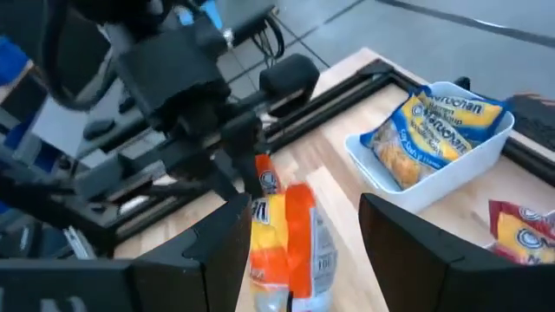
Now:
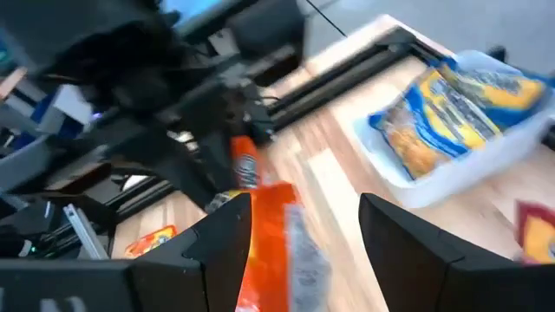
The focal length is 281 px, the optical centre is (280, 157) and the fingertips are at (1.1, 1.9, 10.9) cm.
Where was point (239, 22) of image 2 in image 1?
[271, 73]
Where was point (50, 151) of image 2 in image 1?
[121, 168]
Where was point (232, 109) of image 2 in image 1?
[259, 134]
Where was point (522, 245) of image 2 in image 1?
[497, 237]
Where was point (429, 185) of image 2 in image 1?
[416, 192]
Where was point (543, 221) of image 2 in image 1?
[512, 215]
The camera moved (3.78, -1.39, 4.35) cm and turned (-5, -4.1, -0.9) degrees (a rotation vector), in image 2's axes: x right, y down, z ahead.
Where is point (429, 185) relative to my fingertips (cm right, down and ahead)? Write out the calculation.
Match in image 1: (416, 192)
Lens distortion: small
With the camera's turn undone = (416, 192) rotated by (5, 4.1, 0.9) degrees = (440, 171)
Shift in y = 171 - 185 = -14 px
Pixels from centre = 171 - 157 = 14 px
Depth = (focal length * move down - pixels from centre * move ahead) / shift = (281 * (-1.39) - 14 * 4.35) / (-14) = (-390.59 - 60.9) / (-14) = -451.49 / (-14) = 32.2 cm
Right of the camera ~ 17.2 cm
Down from the camera ~ 3.3 cm
Offset = (right, down, depth) - fingertips = (17.2, 3.3, 32.2) - (1.1, 1.9, 10.9) = (16.1, 1.4, 21.3) cm
Is that point where the fingertips would close? no
